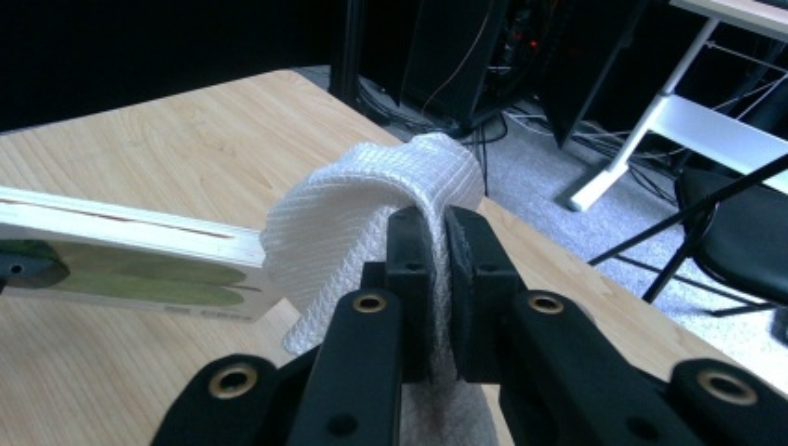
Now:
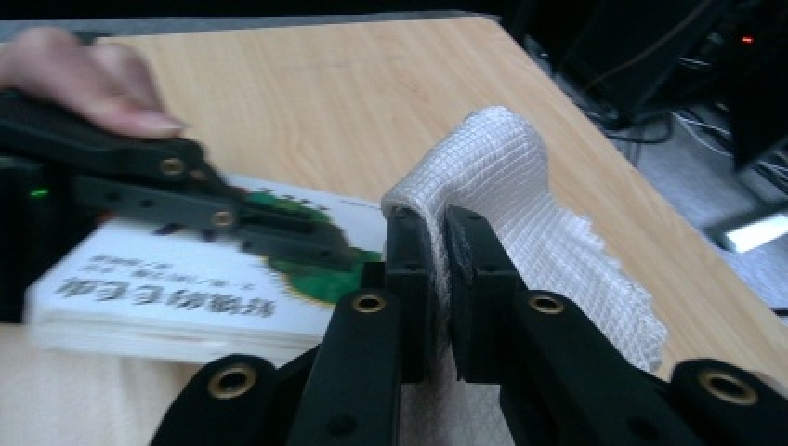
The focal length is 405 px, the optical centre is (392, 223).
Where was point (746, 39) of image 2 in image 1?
[532, 43]
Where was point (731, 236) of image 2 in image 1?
[575, 200]
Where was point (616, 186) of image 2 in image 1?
hidden
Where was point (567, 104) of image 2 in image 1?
[370, 126]
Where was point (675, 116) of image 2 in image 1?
[505, 113]
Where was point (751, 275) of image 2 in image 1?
[599, 226]
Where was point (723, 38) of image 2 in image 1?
[513, 45]
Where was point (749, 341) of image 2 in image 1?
[548, 276]
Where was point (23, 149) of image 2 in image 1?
out of view
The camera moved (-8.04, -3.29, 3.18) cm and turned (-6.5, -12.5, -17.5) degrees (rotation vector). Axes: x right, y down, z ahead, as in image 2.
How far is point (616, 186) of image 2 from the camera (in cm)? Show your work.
Same point in image 1: hidden, so can't triangulate
Depth ~ 43.3 cm
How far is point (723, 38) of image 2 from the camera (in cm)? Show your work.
Same point in image 1: (513, 45)
Lens distortion: small
Corrected for the turn = (513, 45) rotated by (6.5, 12.5, 17.5) degrees = (694, 31)
Parallax in x = 694 - 723 = -29 px
Pixels from centre = 694 - 392 = 302 px
Depth = (focal length * move right - pixels from centre * move ahead) / parallax = (405 * (-8.04) - 302 * 3.18) / (-29) = (-3256.2 - 960.36) / (-29) = -4216.56 / (-29) = 145.4 cm
